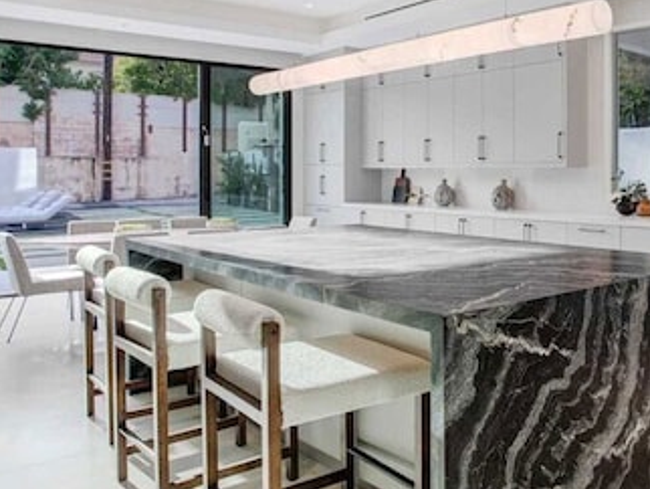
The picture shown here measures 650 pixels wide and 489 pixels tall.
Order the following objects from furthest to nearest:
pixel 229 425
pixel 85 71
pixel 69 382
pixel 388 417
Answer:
1. pixel 85 71
2. pixel 69 382
3. pixel 229 425
4. pixel 388 417

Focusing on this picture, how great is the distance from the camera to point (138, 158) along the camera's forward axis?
7.90m

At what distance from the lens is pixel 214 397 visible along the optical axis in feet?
7.91

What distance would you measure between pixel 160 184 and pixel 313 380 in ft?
20.5

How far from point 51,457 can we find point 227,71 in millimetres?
5709

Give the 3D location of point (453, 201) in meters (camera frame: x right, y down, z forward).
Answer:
(1.32, -0.44, 7.08)

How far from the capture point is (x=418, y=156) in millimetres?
7109

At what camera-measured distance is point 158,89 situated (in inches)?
313

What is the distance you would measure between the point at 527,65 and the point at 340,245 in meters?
3.30

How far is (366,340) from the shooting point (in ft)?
8.44

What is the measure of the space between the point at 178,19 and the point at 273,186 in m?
2.55

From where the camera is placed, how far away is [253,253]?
3.15 m

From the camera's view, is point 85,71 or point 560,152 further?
point 85,71

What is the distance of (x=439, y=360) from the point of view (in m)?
1.83

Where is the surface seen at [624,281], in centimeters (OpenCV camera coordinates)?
(100, 13, 224)

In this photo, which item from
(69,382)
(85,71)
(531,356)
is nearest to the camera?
(531,356)

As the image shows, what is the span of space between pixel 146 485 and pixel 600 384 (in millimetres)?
1846

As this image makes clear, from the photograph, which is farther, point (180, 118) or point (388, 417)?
point (180, 118)

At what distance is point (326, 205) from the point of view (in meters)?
8.34

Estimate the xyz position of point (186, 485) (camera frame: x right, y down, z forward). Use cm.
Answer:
(-48, 87, 276)

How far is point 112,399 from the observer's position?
337cm

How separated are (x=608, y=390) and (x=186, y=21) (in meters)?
5.73
